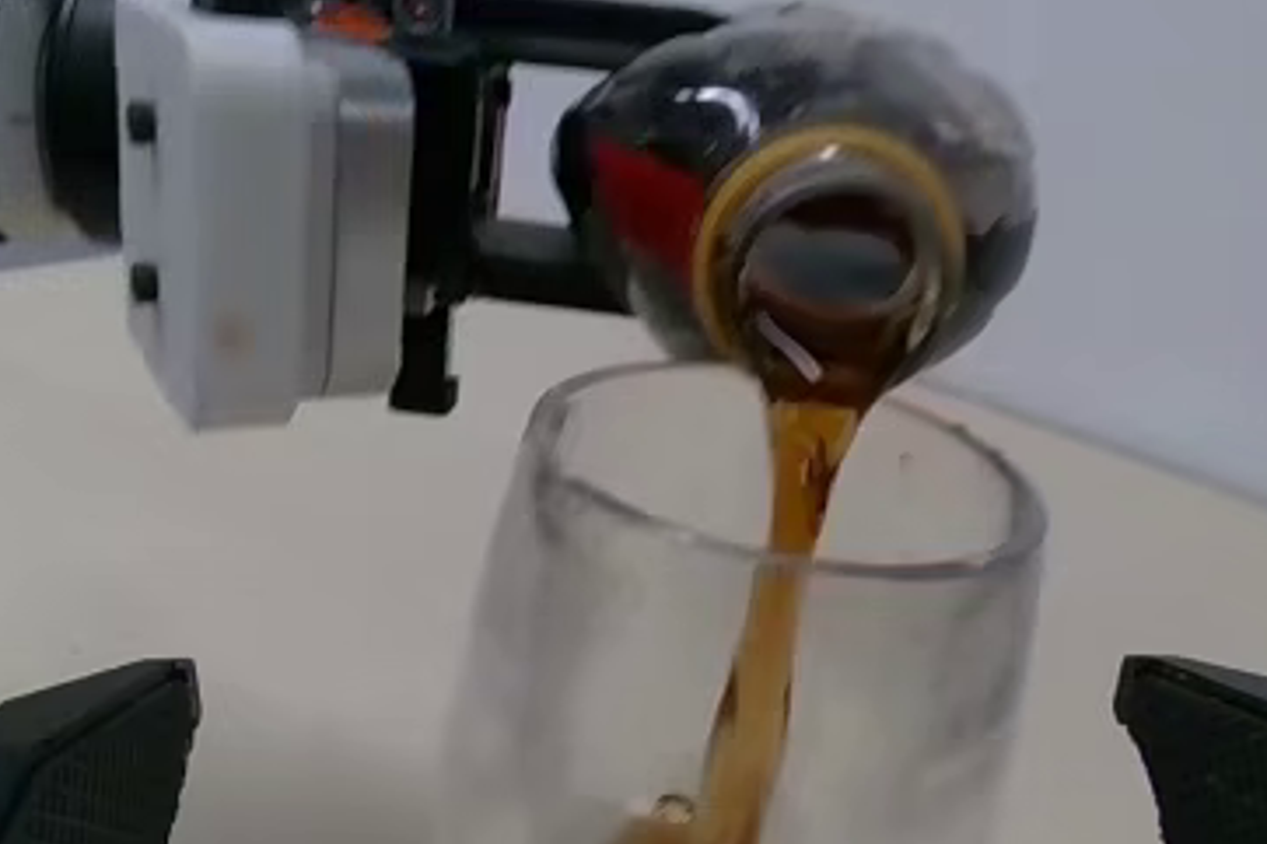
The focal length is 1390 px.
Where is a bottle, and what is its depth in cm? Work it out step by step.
Location: (796, 187)
Edge pixels: (644, 317), (972, 71)
Size in pixels = √((972 - 644)² + (317 - 71)²) = 410 px
Real size ≈ 4.7 cm
Depth = focal length · real size / size in pixels = 1390 · 4.7 / 410 = 15.9 cm
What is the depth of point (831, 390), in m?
0.159
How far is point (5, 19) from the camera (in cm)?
20.8
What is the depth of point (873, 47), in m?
0.159
